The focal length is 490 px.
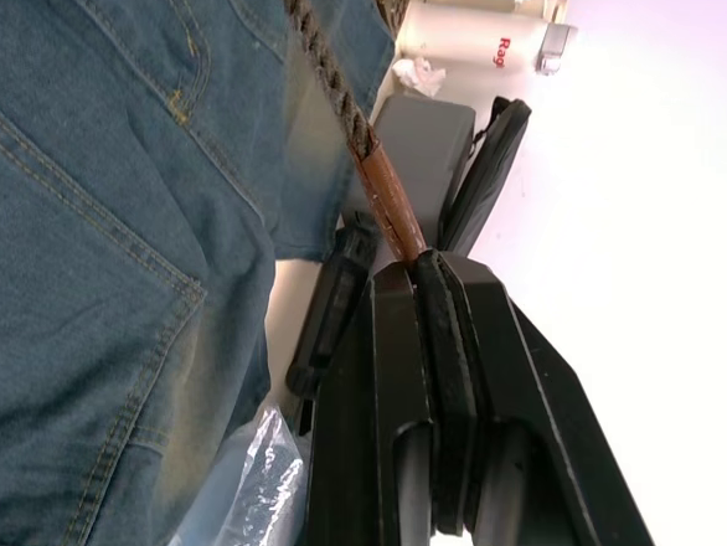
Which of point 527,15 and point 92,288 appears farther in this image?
point 527,15

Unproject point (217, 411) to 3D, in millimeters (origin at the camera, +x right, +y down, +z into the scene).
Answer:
(-114, 108, 386)

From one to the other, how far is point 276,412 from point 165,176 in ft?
0.65

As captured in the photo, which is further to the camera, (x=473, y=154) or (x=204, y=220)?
(x=473, y=154)

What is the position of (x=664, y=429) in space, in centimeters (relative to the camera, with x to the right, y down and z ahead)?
(36.0, 18.8, 58.0)

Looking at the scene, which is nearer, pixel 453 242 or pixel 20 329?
pixel 20 329

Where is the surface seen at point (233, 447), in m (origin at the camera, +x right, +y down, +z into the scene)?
(-0.103, 0.138, 0.392)

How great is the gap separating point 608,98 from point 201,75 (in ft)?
2.05

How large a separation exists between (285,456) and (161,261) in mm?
207

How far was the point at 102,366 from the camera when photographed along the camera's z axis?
25.7 centimetres

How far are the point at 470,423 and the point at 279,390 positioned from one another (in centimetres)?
50.7

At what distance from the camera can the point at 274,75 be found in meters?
0.35

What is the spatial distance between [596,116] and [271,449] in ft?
2.03

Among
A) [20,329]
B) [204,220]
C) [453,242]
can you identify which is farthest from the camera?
[453,242]

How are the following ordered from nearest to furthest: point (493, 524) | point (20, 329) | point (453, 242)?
point (493, 524)
point (20, 329)
point (453, 242)

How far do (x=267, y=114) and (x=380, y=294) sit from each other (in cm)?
31.1

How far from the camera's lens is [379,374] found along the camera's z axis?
6.4 centimetres

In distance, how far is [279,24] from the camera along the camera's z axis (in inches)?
13.31

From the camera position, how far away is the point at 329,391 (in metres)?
0.07

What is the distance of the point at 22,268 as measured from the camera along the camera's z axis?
0.674ft

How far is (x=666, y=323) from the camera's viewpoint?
24.02 inches

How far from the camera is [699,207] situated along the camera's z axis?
2.095 ft

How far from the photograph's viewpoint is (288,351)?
542mm
